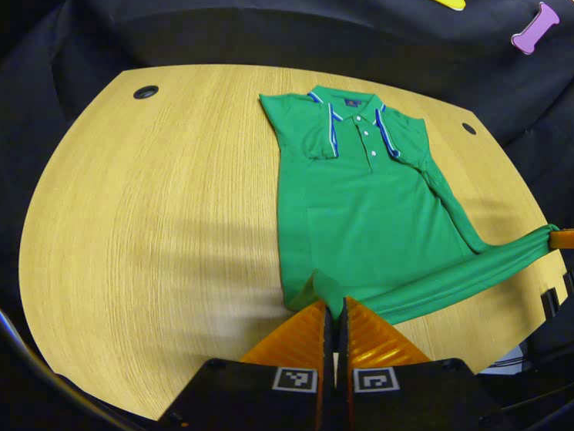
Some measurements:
> Is the shirt at (x=365, y=223) more distant from the camera than 7.9 inches? Yes or no?
Yes.
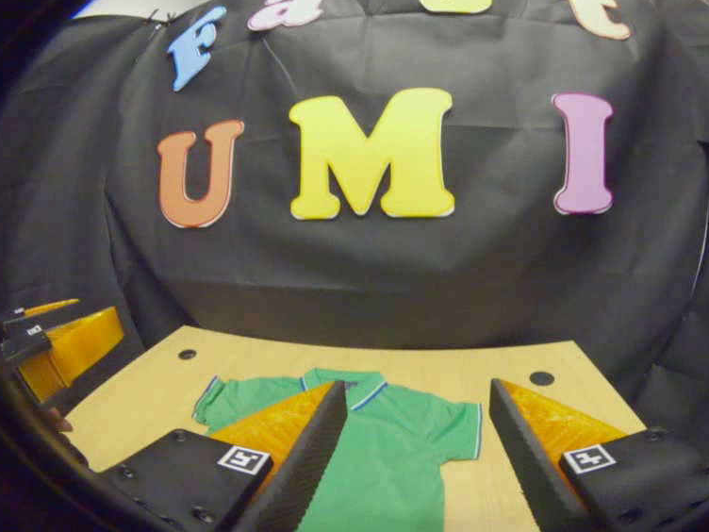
> Is the shirt at (x=381, y=472) more distant from the camera than 7 inches? Yes or no?
Yes.
